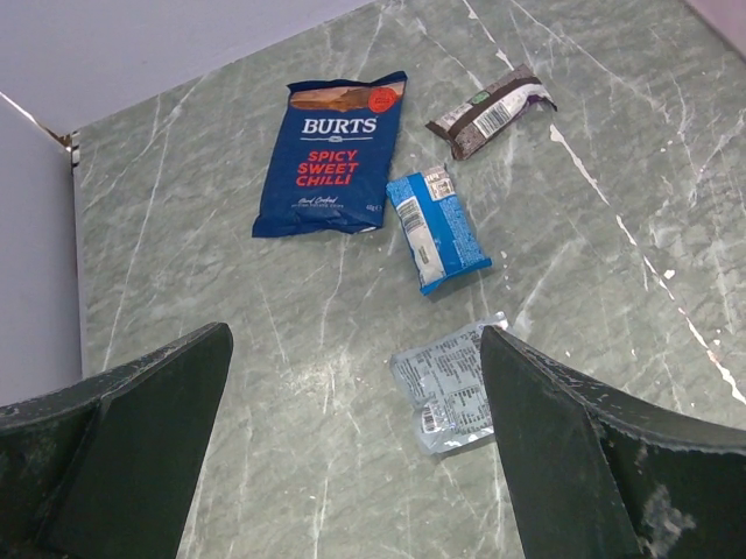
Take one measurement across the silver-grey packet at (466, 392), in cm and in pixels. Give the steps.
Real size ≈ 8.5 cm
Edges: (445, 335), (485, 439)
Size in pixels = sqrt((485 - 445)^2 + (439 - 335)^2) = 111 px
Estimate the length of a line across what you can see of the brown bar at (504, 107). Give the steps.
Real size ≈ 10.4 cm
Edges: (448, 143), (542, 84)
Size in pixels = sqrt((542 - 448)^2 + (143 - 84)^2) = 111 px
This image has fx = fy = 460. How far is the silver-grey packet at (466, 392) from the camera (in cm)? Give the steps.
Depth = focal length * real size / size in pixels = 460 * 8.5 / 111 = 35.2 cm
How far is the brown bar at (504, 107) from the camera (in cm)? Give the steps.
Depth = focal length * real size / size in pixels = 460 * 10.4 / 111 = 43.1 cm
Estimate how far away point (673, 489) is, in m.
0.060
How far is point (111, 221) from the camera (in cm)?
50.5
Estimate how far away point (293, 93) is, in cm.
50.8
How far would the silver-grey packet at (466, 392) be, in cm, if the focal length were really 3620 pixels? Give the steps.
Depth = focal length * real size / size in pixels = 3620 * 8.5 / 111 = 277.2 cm
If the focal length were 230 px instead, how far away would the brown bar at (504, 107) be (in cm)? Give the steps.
Depth = focal length * real size / size in pixels = 230 * 10.4 / 111 = 21.5 cm
